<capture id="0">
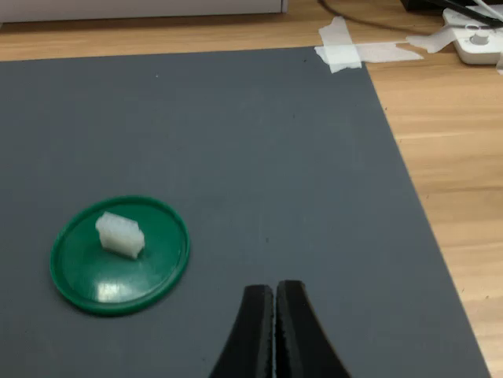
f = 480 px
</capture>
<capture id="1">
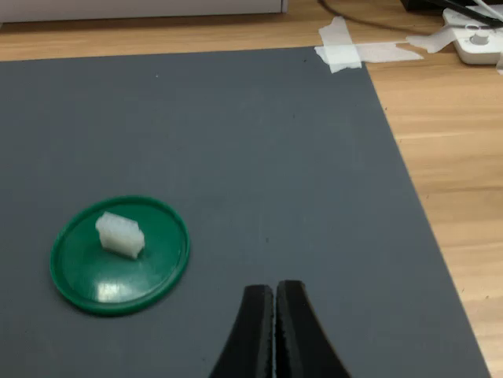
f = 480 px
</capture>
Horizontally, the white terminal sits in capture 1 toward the left.
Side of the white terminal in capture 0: left.
